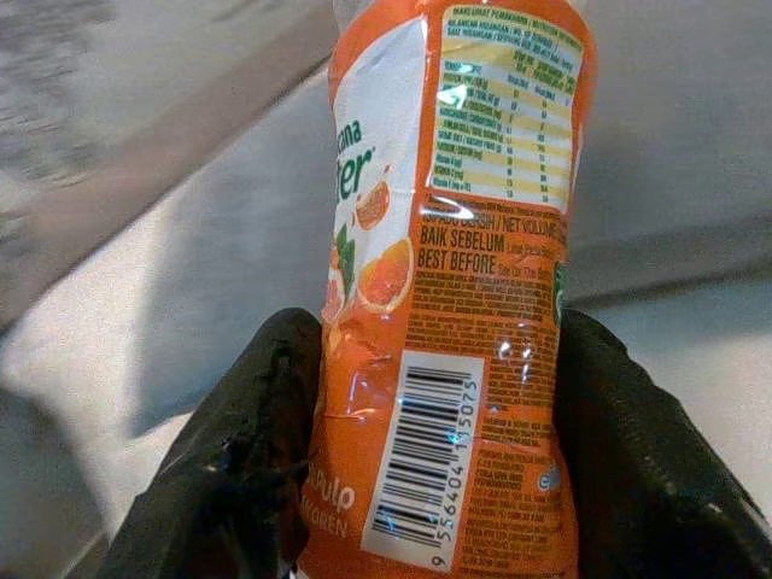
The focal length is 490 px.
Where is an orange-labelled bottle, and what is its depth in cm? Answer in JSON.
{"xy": [463, 265], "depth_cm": 7.1}
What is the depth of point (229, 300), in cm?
23.3
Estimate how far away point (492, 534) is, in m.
0.065
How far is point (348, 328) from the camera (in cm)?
7.5
